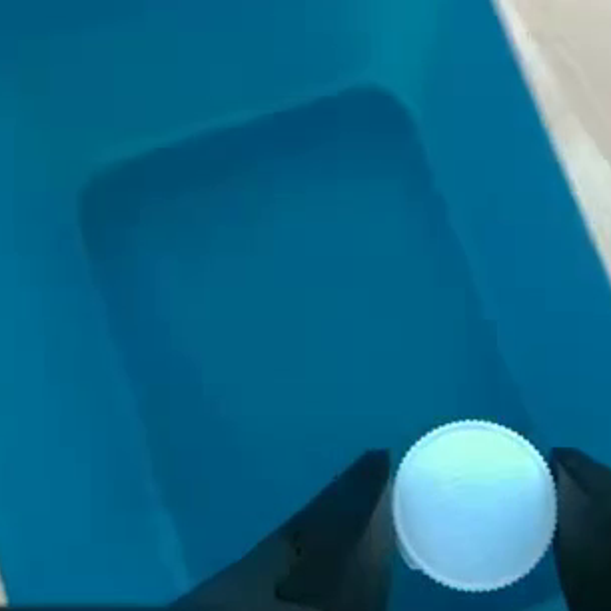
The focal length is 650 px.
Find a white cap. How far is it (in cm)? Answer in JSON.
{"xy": [474, 492], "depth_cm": 9.9}
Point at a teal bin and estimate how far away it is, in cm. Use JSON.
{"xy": [256, 266], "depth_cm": 19.1}
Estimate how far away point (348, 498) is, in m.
0.083
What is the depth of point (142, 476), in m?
0.178
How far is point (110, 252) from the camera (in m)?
0.188
